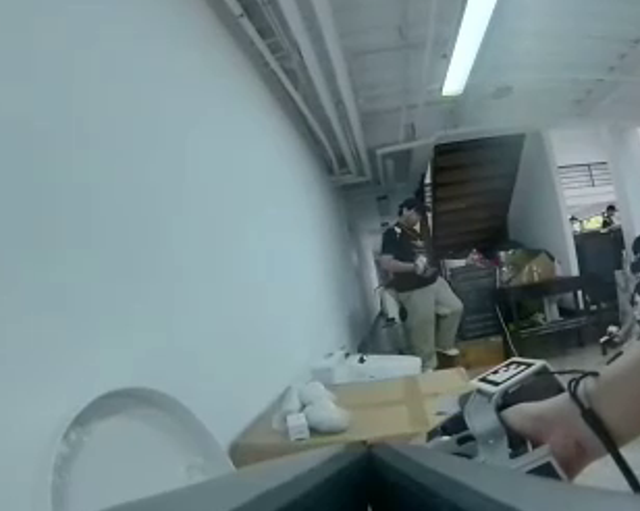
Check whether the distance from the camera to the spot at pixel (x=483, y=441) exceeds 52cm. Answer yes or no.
No.
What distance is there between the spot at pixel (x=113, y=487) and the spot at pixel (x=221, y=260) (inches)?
34.4in.
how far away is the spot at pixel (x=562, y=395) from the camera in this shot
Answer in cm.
20.6cm.
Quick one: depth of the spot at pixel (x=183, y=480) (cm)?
43.4cm.
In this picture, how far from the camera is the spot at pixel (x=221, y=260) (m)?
1.146m.
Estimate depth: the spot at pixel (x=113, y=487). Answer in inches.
12.8in.
